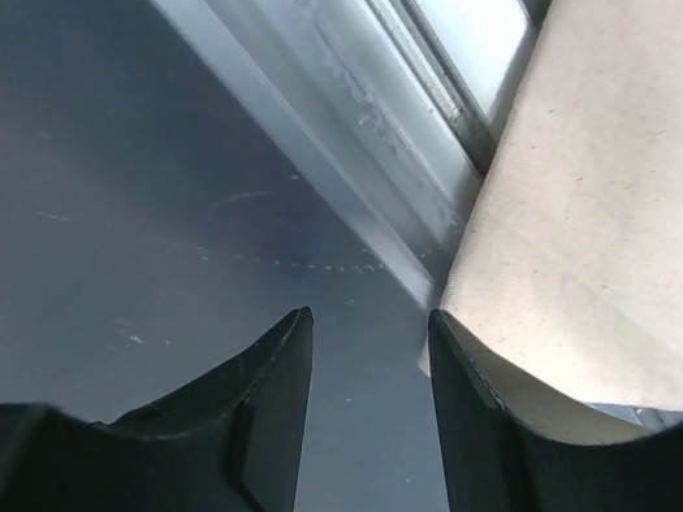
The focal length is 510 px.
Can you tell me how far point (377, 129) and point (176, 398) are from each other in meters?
0.083

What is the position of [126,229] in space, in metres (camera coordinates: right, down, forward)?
(-0.064, -0.008, 0.158)

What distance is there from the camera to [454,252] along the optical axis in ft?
0.513

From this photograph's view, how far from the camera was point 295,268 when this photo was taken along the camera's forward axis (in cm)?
16.3

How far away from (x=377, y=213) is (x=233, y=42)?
2.32 inches

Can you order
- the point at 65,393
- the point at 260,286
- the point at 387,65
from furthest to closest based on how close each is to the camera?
1. the point at 65,393
2. the point at 260,286
3. the point at 387,65

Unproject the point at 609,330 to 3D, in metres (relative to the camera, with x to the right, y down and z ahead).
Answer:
(0.093, 0.026, 0.171)

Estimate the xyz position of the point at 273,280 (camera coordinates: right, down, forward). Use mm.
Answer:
(-21, 8, 166)

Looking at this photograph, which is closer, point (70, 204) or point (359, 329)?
point (70, 204)

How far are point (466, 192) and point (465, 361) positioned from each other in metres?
0.059

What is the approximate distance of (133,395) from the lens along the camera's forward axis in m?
0.206

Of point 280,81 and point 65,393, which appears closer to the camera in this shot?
point 280,81

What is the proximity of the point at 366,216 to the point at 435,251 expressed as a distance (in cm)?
2.4

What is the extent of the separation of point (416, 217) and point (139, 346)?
112 mm

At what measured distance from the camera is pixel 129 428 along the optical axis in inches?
2.63

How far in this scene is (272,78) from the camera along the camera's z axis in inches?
5.03

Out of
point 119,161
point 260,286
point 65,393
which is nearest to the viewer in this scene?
point 119,161

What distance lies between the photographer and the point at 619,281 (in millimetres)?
157

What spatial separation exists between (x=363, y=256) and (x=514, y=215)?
47 mm

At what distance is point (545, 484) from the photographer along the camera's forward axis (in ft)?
0.164

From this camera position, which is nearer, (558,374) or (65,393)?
(558,374)

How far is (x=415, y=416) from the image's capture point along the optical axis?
204mm

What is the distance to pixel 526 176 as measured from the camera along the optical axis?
0.137 metres
